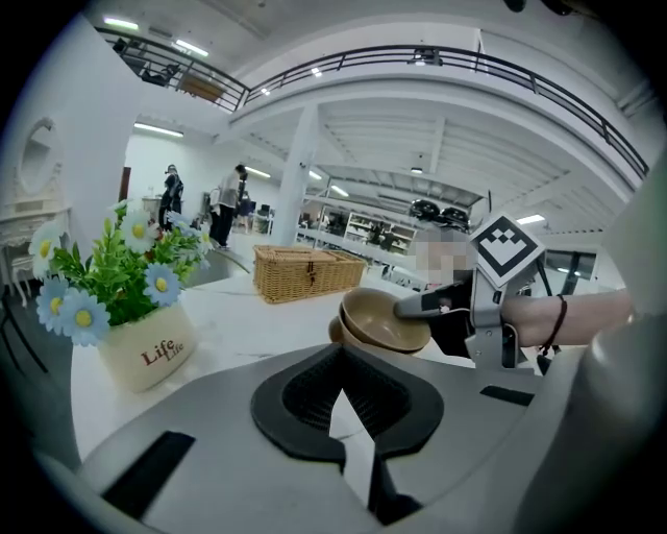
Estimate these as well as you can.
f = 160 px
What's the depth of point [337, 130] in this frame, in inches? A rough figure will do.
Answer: The camera is 92 in from point [337, 130].
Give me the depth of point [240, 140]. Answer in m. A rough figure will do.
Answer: 2.80 m, roughly.
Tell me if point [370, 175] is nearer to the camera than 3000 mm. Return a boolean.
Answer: True
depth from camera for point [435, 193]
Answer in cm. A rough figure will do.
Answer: I'd say 151 cm.
